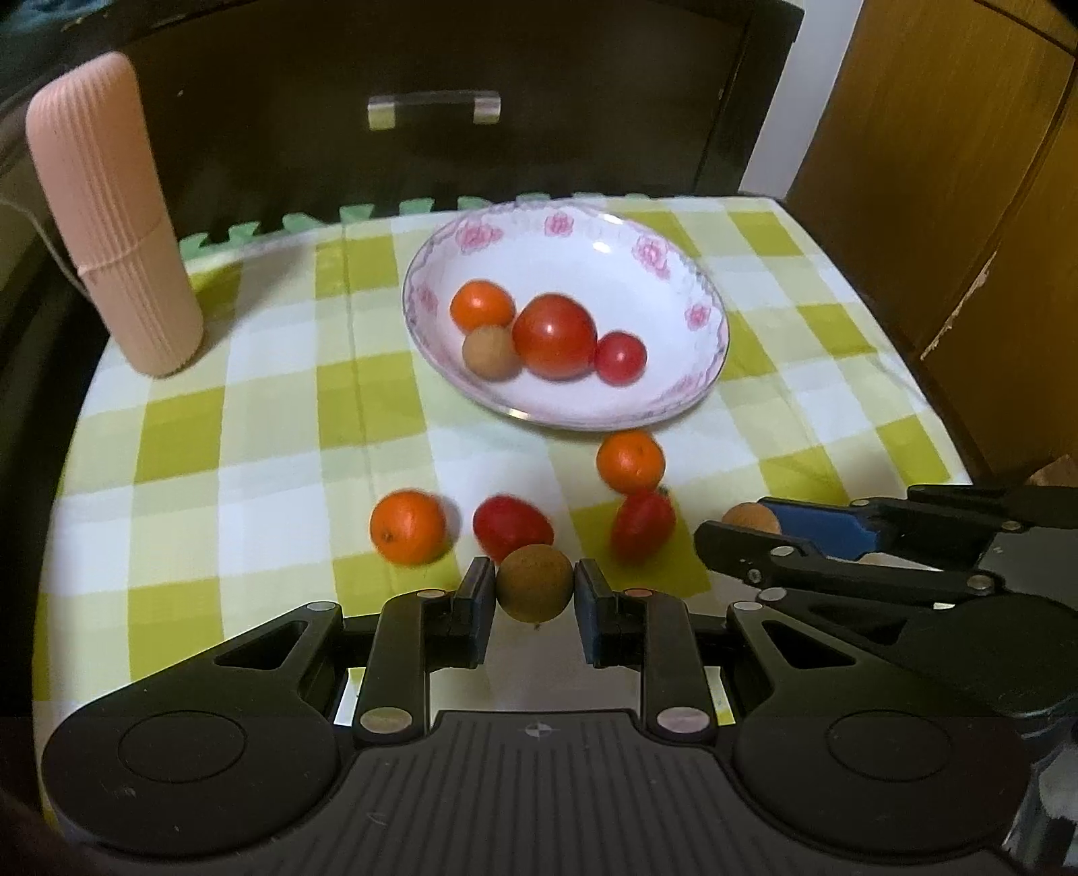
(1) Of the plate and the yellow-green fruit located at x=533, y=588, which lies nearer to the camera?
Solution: the yellow-green fruit
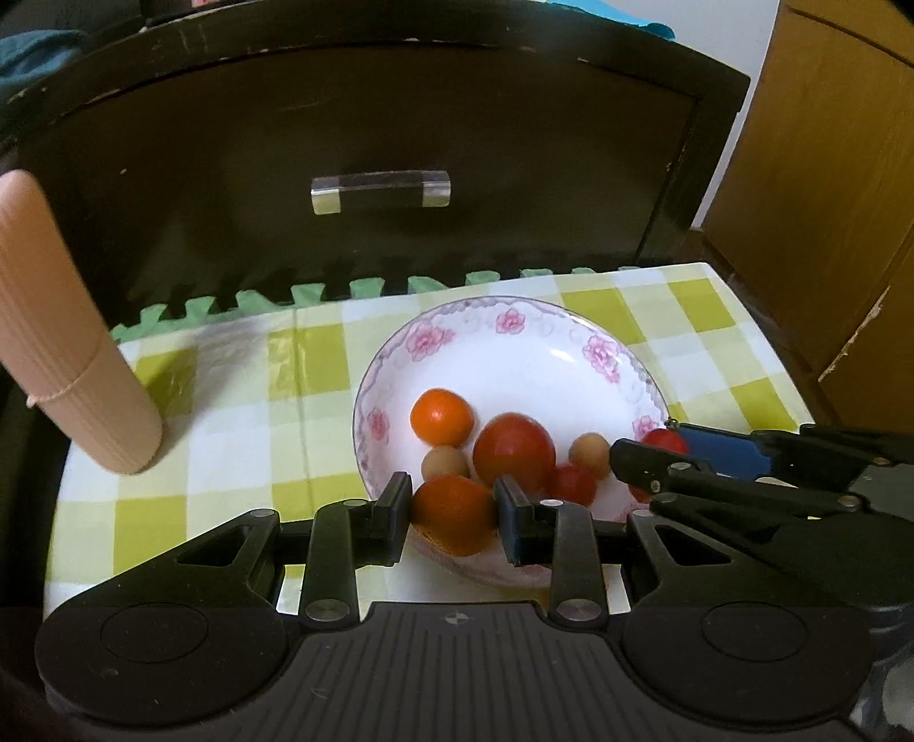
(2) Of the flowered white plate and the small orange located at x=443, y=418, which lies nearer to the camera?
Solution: the small orange
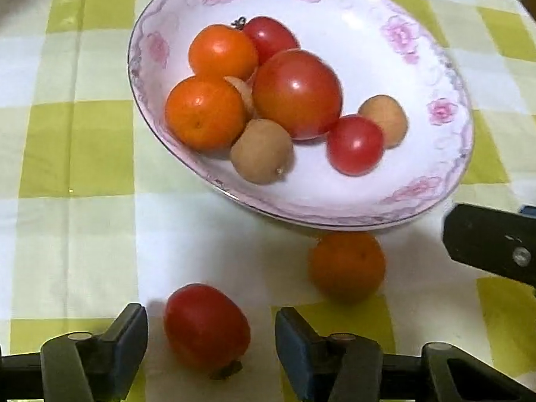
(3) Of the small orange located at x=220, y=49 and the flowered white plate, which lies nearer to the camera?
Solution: the small orange
